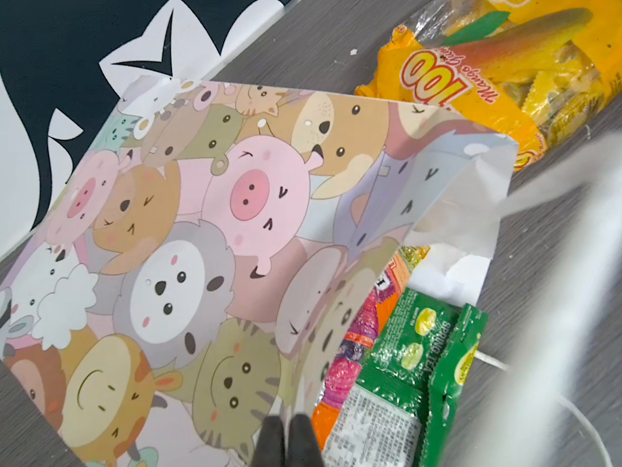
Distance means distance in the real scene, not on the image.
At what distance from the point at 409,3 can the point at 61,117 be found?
0.384 metres

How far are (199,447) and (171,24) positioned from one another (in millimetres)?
392

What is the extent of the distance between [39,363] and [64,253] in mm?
64

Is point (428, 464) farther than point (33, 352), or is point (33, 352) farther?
point (428, 464)

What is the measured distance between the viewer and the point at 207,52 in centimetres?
42.2

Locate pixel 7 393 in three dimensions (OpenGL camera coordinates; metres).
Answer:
(-0.302, -0.148, -0.329)

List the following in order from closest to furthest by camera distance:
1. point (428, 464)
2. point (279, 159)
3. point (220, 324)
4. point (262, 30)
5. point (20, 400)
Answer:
point (220, 324) → point (279, 159) → point (428, 464) → point (20, 400) → point (262, 30)

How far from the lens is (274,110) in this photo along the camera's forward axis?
0.672 ft

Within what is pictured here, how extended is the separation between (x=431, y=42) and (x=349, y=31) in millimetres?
121

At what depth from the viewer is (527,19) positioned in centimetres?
27.0

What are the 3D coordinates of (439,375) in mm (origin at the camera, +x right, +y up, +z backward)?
(80, -84, -231)

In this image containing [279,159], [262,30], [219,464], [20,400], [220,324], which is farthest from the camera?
[262,30]

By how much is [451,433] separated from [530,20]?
27.4 centimetres

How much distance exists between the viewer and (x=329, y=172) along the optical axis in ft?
0.569

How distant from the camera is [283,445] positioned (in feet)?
0.258

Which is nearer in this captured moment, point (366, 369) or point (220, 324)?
point (220, 324)

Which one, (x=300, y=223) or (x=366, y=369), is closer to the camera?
(x=300, y=223)

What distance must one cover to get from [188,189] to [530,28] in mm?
256

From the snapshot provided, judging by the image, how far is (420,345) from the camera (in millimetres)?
243

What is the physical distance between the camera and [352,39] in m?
0.374

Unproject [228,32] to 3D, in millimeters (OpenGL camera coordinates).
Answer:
(-100, 226, -422)

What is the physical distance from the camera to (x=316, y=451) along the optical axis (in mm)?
74

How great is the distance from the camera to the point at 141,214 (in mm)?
211
